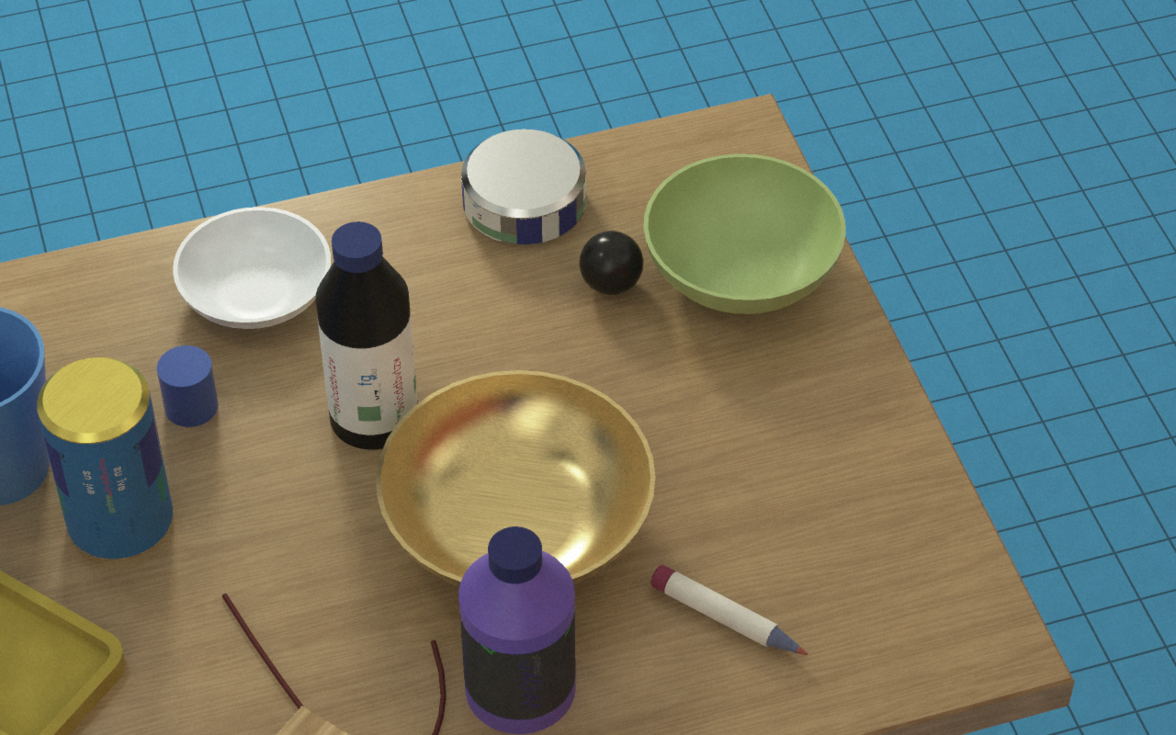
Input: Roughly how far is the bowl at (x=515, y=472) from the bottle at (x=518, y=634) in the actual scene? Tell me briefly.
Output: That's roughly 0.21 m.
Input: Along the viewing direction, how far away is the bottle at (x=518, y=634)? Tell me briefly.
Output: The bottle at (x=518, y=634) sits about 1.48 m away.
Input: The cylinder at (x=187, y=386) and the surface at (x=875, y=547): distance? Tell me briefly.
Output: Approximately 0.44 m.
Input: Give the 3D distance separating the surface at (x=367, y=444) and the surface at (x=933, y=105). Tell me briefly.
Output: roughly 1.24 m
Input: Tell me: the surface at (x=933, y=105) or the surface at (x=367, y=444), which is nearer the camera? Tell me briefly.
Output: The closer one is the surface at (x=367, y=444).
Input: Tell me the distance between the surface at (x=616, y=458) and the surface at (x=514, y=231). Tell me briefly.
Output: I get 0.21 m.
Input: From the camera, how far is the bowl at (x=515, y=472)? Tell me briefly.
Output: Looks like 1.67 m.
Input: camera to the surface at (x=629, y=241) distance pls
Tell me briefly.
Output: Somewhere near 1.75 m.
